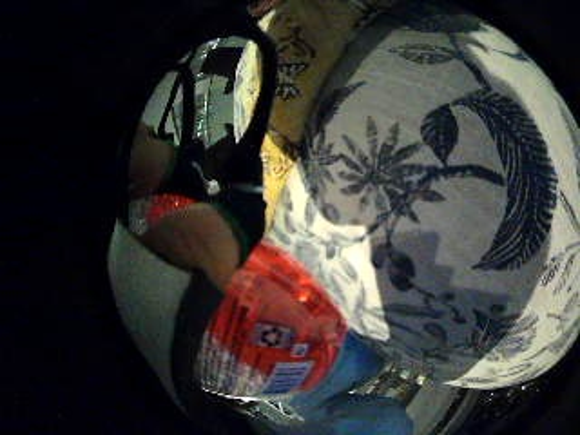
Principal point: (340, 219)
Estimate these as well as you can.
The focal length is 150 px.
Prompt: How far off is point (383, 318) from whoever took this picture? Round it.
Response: about 5 inches

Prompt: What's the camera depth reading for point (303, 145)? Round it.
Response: about 4 inches

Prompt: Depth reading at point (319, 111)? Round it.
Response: about 3 inches

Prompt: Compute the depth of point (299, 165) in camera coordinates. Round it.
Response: about 5 inches

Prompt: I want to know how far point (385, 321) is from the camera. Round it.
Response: about 5 inches

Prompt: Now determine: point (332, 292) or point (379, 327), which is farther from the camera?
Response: point (332, 292)

